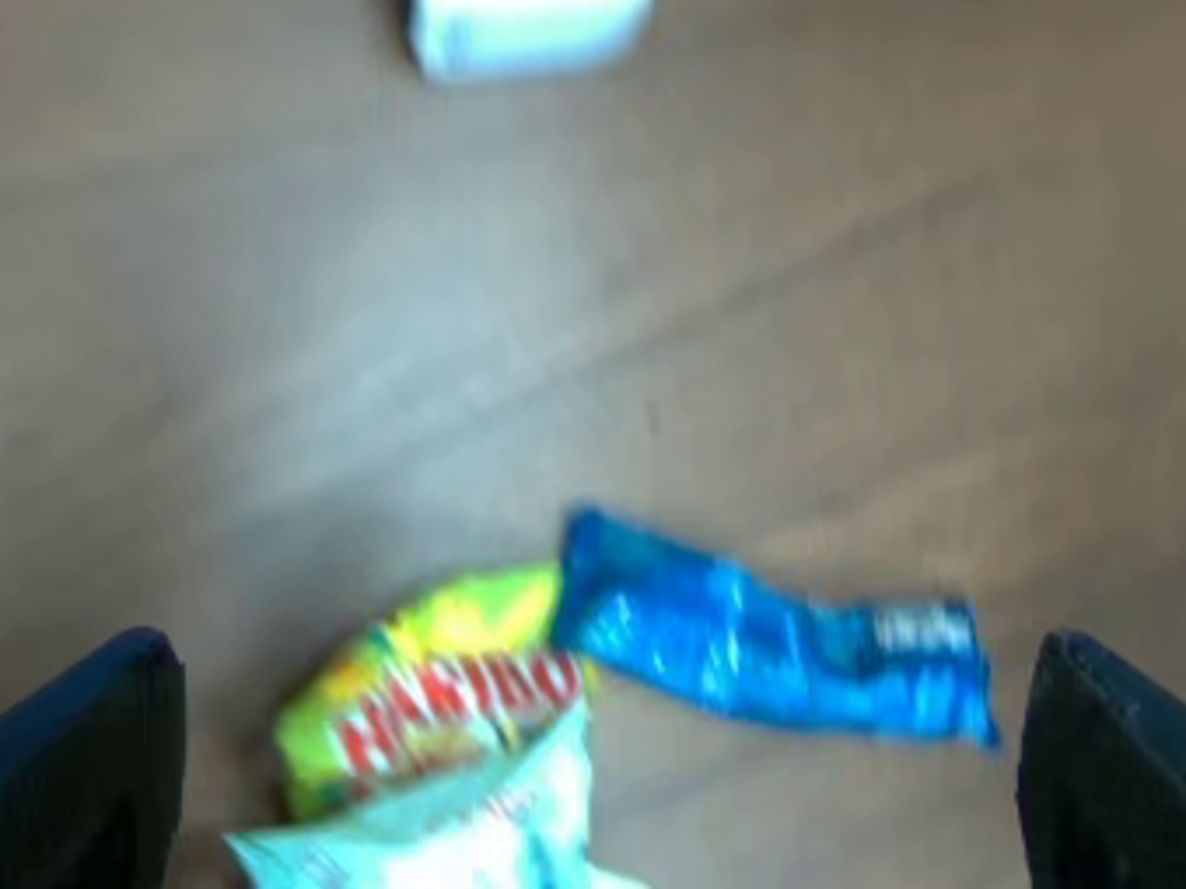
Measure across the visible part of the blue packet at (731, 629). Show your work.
Physical size ≈ 16.9 cm
Opposite edges: (566, 588), (984, 692)
Size in pixels = √((984 - 566)² + (692 - 588)²) = 431 px
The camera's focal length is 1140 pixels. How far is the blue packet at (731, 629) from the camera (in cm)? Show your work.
Depth = focal length × physical size / size in pixels = 1140 × 16.9 / 431 = 44.7 cm
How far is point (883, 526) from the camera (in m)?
0.478
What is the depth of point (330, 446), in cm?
42.8
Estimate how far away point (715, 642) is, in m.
0.417
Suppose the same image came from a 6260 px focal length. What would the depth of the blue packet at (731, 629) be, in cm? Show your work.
Depth = focal length × physical size / size in pixels = 6260 × 16.9 / 431 = 245.5 cm
